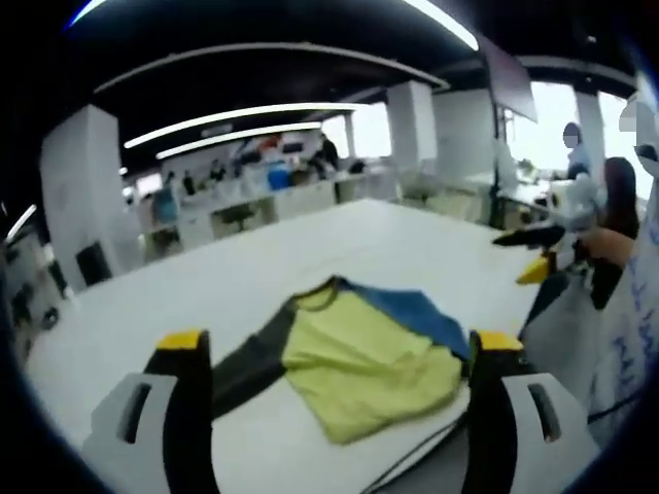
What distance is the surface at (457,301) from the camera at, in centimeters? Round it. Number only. 45
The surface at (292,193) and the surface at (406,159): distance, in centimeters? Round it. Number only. 308
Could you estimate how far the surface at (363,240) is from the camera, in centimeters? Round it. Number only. 84
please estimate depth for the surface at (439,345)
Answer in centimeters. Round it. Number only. 32
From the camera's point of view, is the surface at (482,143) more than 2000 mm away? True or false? true
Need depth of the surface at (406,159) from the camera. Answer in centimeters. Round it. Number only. 447
